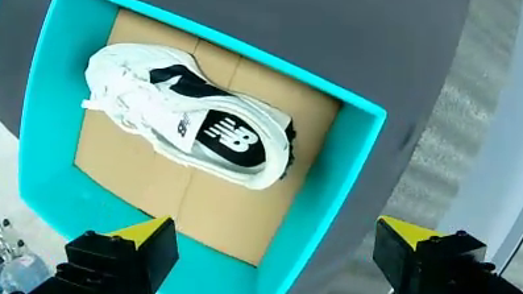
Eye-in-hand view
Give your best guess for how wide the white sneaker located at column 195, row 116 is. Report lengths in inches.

In reality, the white sneaker located at column 195, row 116 is 4in wide.

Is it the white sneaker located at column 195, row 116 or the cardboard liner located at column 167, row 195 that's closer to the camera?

Of the two, the white sneaker located at column 195, row 116 and the cardboard liner located at column 167, row 195, the one nearest the camera is the white sneaker.

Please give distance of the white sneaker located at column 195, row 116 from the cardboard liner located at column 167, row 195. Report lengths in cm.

The cardboard liner located at column 167, row 195 lies at a distance from the white sneaker located at column 195, row 116 of about 18cm.

